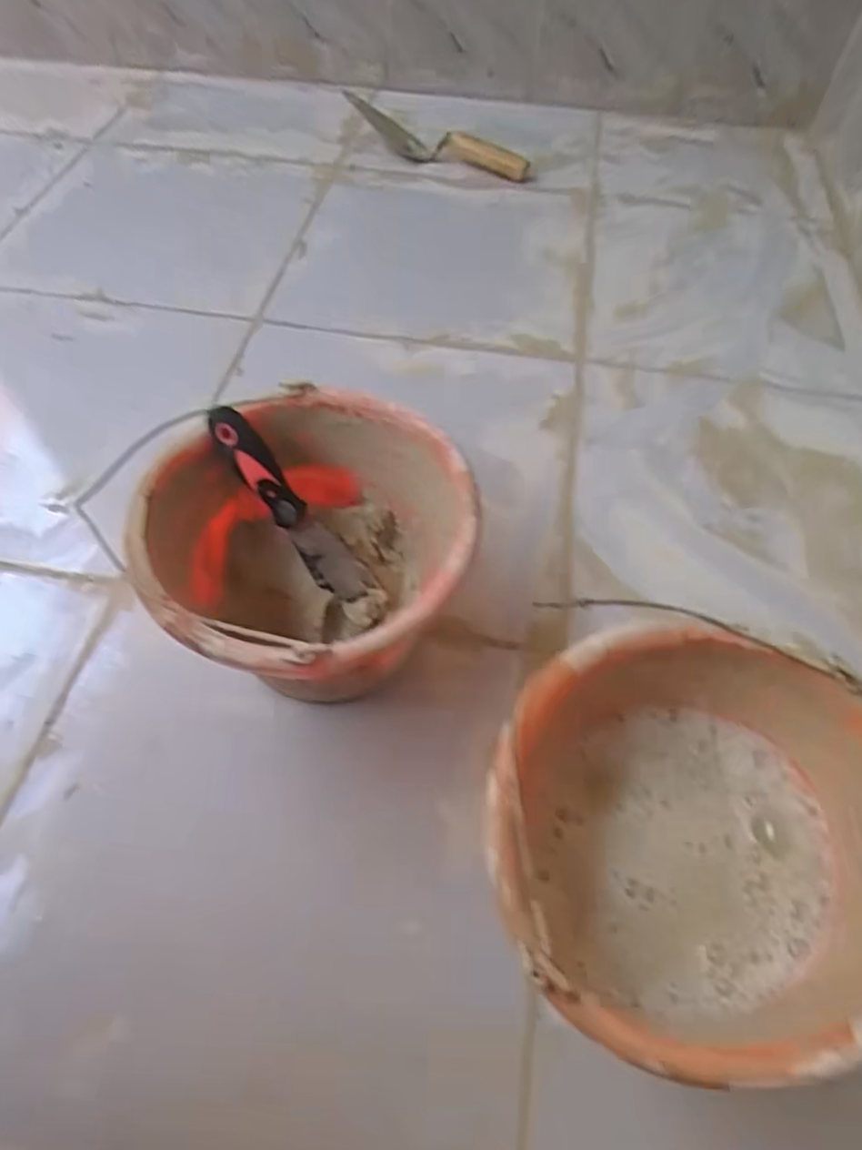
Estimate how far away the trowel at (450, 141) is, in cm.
113.0
